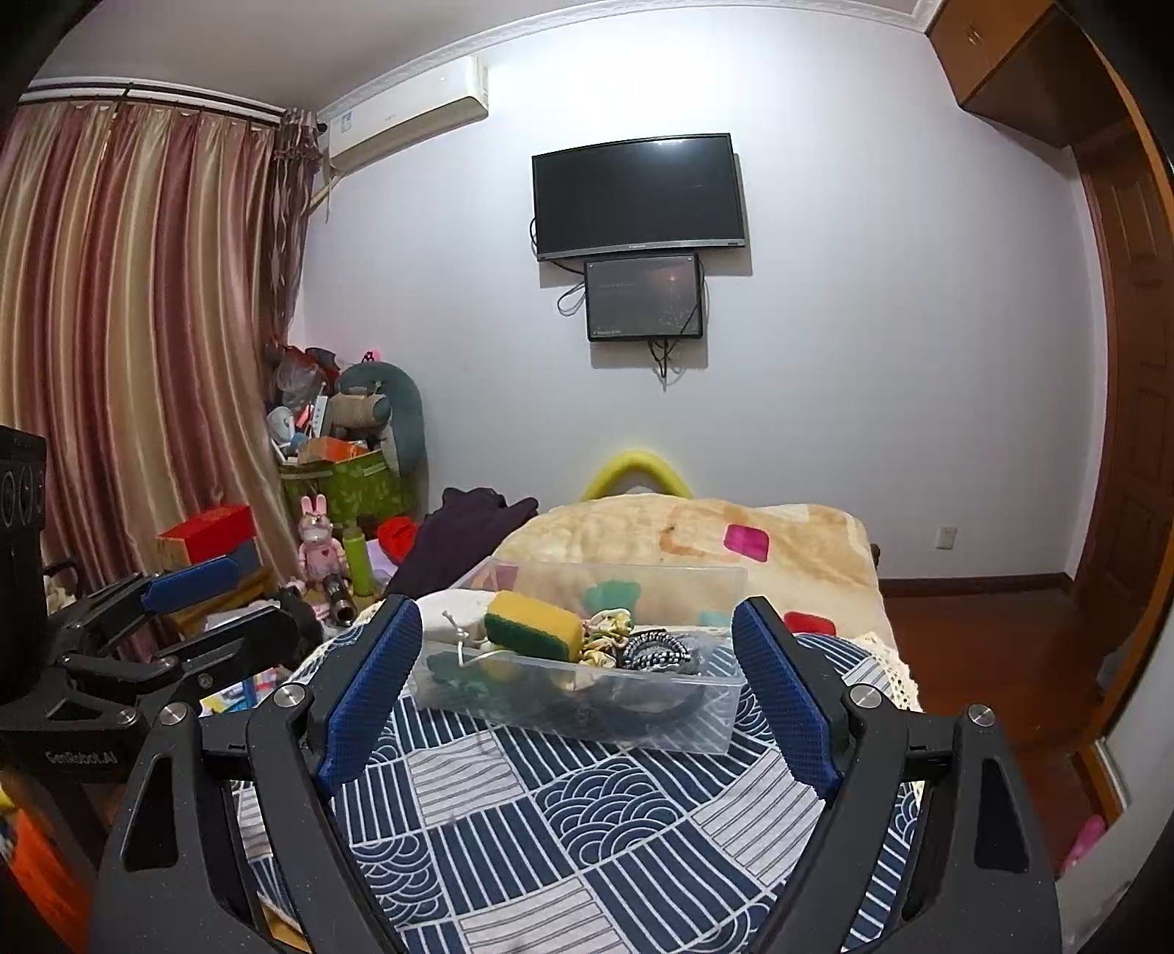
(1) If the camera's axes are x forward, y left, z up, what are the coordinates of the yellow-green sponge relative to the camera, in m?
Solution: (0.288, 0.027, -0.092)
